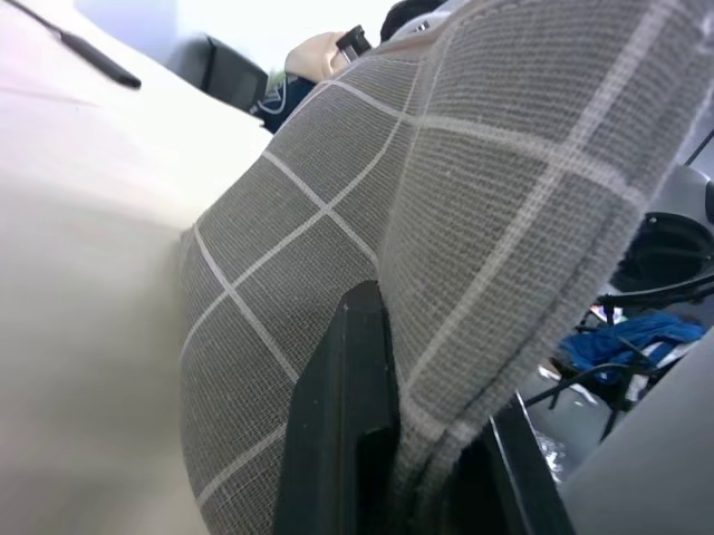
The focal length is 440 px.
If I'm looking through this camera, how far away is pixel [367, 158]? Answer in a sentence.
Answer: The distance from the camera to pixel [367, 158] is 0.126 metres.
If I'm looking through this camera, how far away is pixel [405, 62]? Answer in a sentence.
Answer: The distance from the camera to pixel [405, 62] is 0.138 metres.
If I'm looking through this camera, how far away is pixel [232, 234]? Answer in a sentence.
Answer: The distance from the camera to pixel [232, 234] is 0.142 metres.
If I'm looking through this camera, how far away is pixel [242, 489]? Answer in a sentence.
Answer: The distance from the camera to pixel [242, 489] is 0.085 metres.
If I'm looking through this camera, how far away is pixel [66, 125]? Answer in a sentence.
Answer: The distance from the camera to pixel [66, 125] is 0.311 metres.
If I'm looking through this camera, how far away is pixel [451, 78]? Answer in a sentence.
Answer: The distance from the camera to pixel [451, 78] is 0.081 metres.
